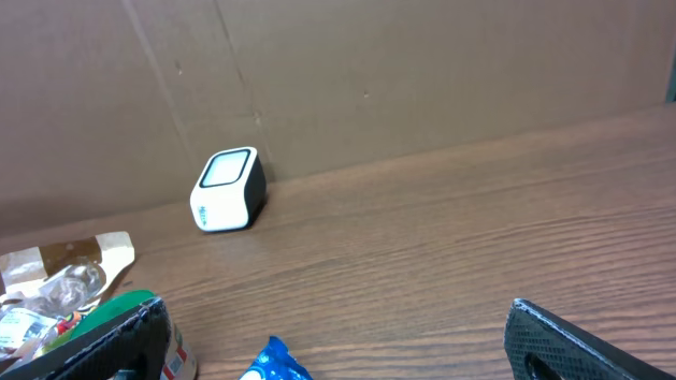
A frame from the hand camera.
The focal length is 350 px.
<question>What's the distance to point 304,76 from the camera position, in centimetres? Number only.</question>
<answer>57.1</answer>
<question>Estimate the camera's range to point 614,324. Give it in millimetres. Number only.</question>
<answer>260</answer>
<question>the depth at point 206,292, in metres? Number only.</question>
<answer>0.406</answer>
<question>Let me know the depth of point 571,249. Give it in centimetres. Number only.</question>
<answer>33.5</answer>
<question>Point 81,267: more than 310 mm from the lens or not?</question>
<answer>yes</answer>
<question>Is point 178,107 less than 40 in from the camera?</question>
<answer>yes</answer>
